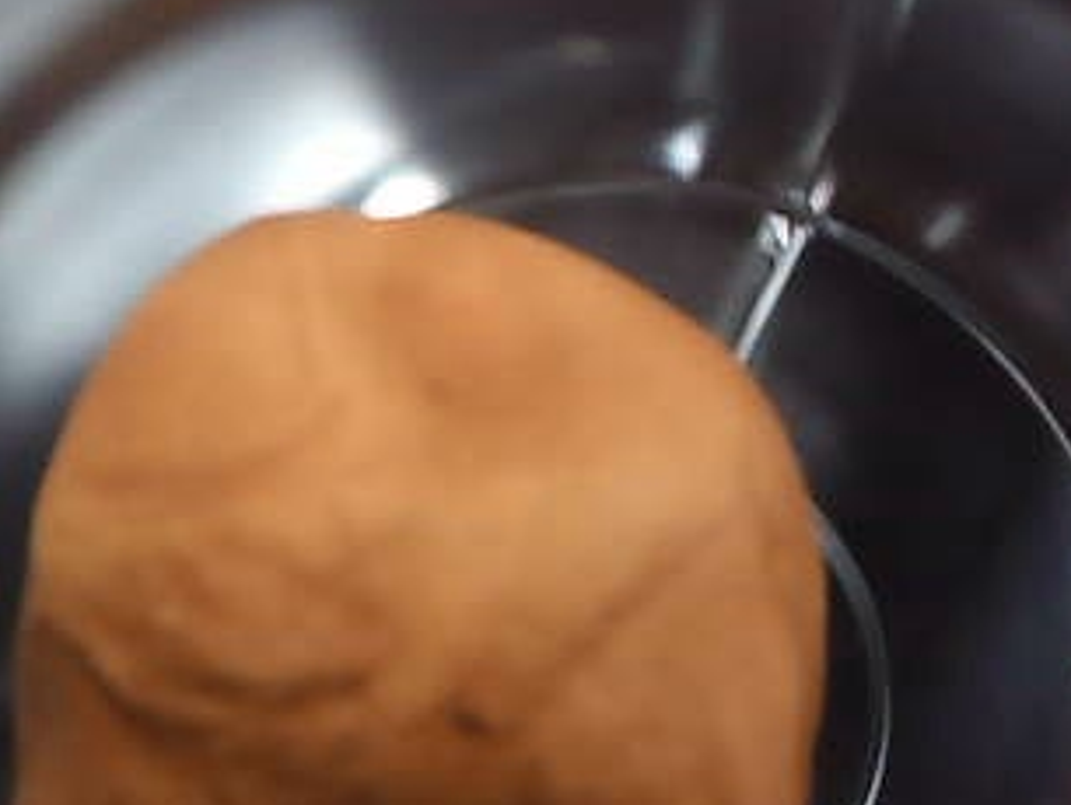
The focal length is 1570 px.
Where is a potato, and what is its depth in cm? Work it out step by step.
Pixel: (421, 614)
Edge pixels: (19, 771), (806, 771)
Size in pixels = 806 − 19 = 787 px
Actual size ≈ 4.2 cm
Depth = focal length × actual size / size in pixels = 1570 × 4.2 / 787 = 8.4 cm
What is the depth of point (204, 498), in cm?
8.5
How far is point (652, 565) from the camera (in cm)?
8.4
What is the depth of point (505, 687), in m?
0.080
